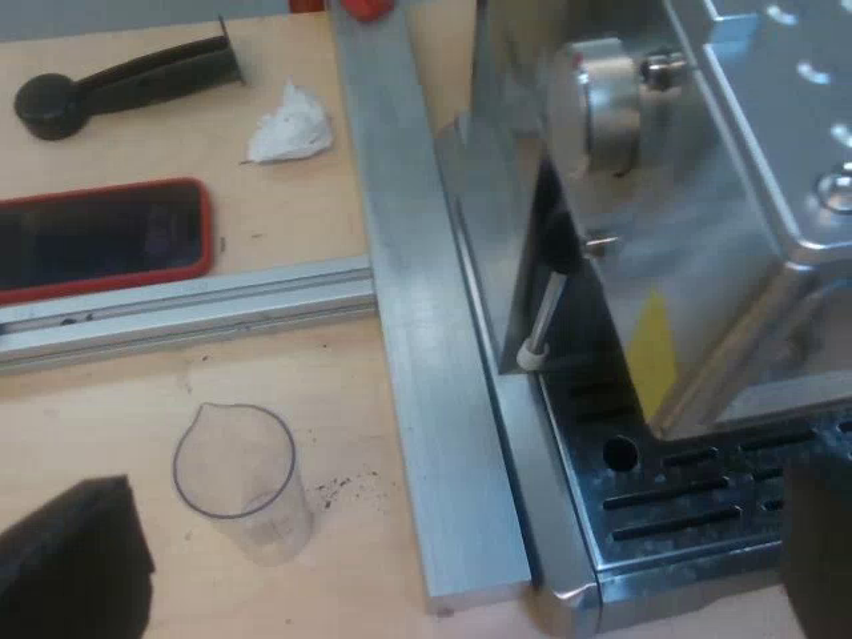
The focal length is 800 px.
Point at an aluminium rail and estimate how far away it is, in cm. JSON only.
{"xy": [421, 346], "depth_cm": 44.8}
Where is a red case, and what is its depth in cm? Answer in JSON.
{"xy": [100, 238], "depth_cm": 52.3}
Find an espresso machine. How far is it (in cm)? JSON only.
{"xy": [694, 253], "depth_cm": 19.0}
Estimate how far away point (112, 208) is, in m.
0.534
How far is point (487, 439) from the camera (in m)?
0.421
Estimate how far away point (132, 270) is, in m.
0.512
